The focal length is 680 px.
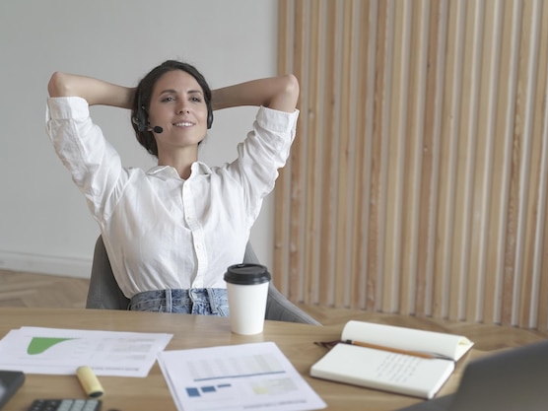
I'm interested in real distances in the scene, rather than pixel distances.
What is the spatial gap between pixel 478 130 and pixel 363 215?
0.78 metres

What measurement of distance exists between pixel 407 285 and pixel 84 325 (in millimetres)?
2622

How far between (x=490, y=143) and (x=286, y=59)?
4.03ft

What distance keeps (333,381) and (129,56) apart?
356 centimetres

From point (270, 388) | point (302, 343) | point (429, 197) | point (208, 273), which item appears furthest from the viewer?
point (429, 197)

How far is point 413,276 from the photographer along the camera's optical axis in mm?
3821

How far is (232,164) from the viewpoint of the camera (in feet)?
6.95

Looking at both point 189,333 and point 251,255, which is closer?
point 189,333

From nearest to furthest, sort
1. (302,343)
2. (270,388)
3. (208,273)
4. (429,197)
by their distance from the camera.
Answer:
(270,388)
(302,343)
(208,273)
(429,197)

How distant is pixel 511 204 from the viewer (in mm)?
3573

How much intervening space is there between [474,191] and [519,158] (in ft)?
0.94

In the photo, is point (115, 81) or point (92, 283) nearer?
point (92, 283)

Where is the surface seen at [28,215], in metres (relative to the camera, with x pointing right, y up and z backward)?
(-1.73, -0.07, -4.77)

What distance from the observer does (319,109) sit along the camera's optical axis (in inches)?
152

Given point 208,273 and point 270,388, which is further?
point 208,273

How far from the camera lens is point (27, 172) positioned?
472 centimetres

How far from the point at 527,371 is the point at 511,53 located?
3.05m

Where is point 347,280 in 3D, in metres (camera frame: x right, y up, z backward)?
(0.43, -0.44, -3.96)

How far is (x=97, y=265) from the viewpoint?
6.34 feet

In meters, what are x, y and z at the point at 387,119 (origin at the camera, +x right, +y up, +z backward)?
(0.63, 0.48, -3.76)

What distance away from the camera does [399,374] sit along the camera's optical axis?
1.18 meters

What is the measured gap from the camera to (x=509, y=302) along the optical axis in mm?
3627

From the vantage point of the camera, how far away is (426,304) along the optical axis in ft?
12.5
